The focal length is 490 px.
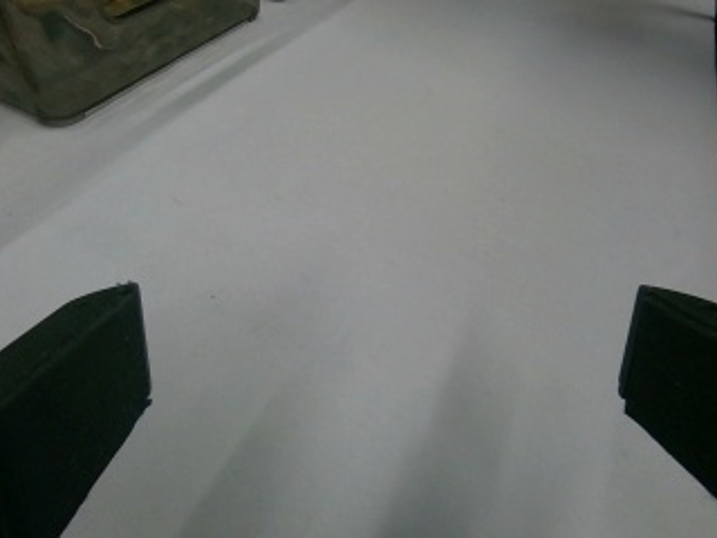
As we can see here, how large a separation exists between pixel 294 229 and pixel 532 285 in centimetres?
9.1

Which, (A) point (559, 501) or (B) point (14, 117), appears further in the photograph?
(B) point (14, 117)

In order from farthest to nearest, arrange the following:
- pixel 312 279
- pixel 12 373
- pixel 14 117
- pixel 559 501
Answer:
pixel 14 117, pixel 312 279, pixel 559 501, pixel 12 373

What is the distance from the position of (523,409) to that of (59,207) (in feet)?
0.561

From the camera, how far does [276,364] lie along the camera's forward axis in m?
0.145

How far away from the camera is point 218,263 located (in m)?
0.165

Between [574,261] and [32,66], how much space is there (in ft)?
0.720

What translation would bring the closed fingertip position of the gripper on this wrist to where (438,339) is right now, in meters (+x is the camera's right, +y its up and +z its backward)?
(0.021, -0.016, -0.046)

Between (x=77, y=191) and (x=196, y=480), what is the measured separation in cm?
11.7

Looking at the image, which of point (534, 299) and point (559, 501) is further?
point (534, 299)

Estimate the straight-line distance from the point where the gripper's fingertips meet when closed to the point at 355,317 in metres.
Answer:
0.048

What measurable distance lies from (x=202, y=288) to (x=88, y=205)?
0.057 m

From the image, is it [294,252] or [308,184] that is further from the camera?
[308,184]

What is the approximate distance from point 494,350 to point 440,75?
0.178 meters

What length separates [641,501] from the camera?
136 mm

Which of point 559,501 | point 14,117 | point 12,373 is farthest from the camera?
point 14,117

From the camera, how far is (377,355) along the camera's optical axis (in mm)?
153

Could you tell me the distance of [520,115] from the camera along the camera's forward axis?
0.858 ft

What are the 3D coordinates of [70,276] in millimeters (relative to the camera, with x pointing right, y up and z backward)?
(-92, -3, -152)

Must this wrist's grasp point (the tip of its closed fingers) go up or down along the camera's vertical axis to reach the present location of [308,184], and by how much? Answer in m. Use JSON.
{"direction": "up", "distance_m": 0.042}

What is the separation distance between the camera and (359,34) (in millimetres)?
293

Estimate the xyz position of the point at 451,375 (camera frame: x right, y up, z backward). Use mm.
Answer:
(29, -33, -152)

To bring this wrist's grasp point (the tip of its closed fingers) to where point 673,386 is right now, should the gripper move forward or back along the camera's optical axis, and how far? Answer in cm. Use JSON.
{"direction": "back", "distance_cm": 4.0}

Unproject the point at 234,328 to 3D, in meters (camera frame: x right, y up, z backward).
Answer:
(-0.039, -0.019, -0.150)

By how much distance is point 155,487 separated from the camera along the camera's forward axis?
118 millimetres

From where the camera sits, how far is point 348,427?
136 millimetres

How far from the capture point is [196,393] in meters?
0.135
